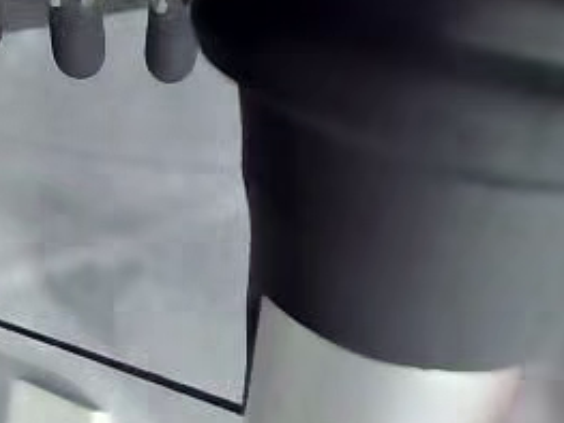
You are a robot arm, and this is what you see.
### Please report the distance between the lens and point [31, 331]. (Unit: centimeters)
I'd say 42.3 cm.

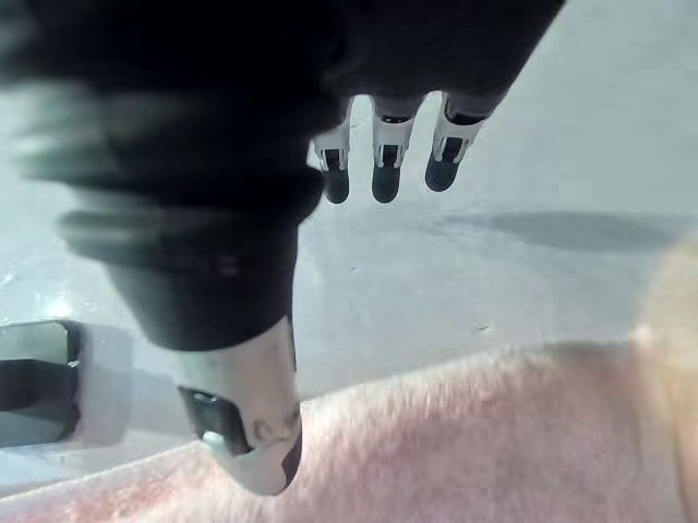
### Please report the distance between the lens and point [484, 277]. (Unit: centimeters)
I'd say 17.4 cm.

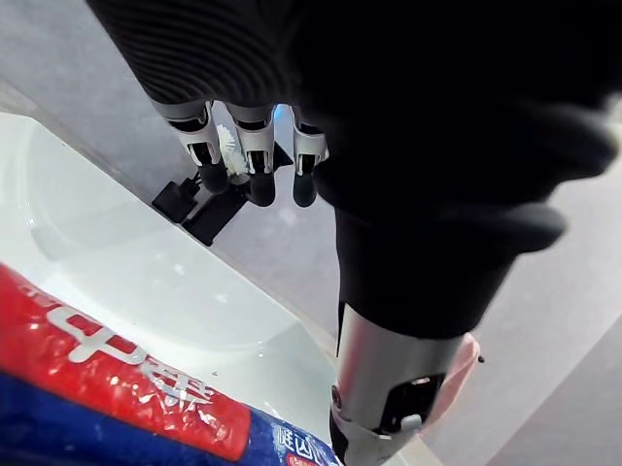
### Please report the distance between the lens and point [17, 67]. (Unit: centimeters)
I'd say 34.6 cm.

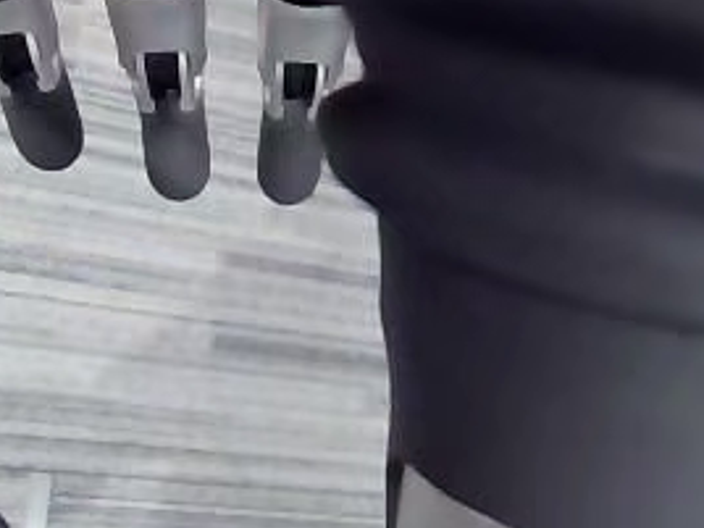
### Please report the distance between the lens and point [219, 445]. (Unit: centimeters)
I'd say 65.2 cm.

